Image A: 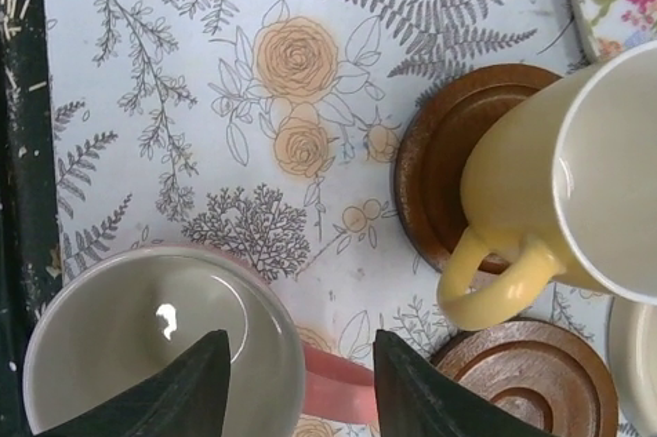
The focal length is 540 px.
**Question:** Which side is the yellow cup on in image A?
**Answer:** right

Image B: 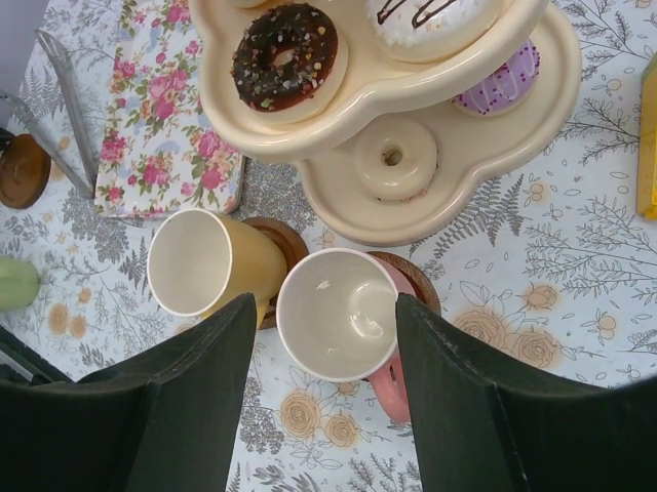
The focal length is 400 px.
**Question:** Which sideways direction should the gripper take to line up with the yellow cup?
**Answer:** left

